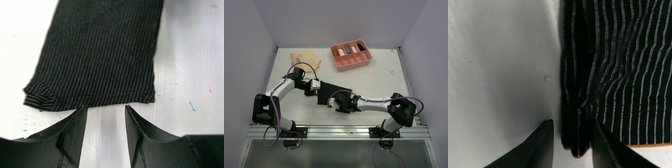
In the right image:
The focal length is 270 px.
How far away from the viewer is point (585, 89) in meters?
0.144

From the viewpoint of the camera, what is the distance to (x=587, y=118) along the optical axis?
15.3cm

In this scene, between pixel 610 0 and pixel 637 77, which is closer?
pixel 610 0

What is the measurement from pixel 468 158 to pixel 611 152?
0.096 m

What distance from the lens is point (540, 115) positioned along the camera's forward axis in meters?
0.152

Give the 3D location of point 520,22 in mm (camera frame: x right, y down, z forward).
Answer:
(-18, -28, 123)

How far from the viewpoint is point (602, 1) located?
124 mm

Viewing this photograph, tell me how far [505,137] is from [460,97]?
35 mm

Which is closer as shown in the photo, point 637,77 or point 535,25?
point 535,25

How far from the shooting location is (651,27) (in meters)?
0.135

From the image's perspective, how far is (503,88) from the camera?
0.138 meters

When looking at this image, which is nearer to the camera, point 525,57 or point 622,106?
point 525,57

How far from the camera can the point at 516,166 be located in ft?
0.269

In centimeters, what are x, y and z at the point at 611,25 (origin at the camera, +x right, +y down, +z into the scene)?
(2.6, -2.9, 13.1)

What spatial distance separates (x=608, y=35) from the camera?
0.132 meters

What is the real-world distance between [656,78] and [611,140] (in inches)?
2.37

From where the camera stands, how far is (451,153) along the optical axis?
152 mm

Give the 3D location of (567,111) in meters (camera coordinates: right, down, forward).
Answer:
(0.004, 0.015, 0.151)

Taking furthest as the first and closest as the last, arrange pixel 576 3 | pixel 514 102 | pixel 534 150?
pixel 514 102
pixel 576 3
pixel 534 150

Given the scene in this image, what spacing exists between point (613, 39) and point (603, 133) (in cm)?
4.8

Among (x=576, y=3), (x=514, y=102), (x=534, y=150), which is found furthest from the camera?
(x=514, y=102)

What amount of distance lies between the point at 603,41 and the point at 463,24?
0.219 feet
